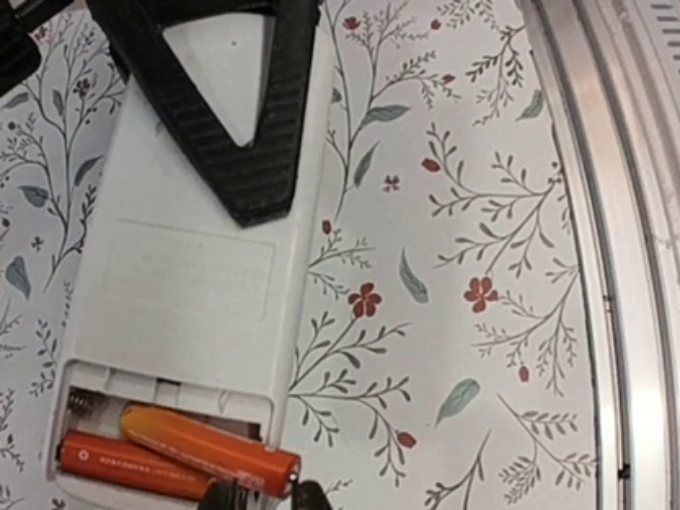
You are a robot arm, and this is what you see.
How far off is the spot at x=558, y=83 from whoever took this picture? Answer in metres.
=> approx. 0.322 metres
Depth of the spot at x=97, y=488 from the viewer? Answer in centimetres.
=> approx. 11.1 centimetres
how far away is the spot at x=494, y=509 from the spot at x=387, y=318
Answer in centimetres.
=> approx. 11.8 centimetres
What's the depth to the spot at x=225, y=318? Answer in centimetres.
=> approx. 12.0 centimetres
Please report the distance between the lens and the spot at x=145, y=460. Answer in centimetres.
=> approx. 11.4 centimetres
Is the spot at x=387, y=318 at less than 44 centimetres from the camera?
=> yes
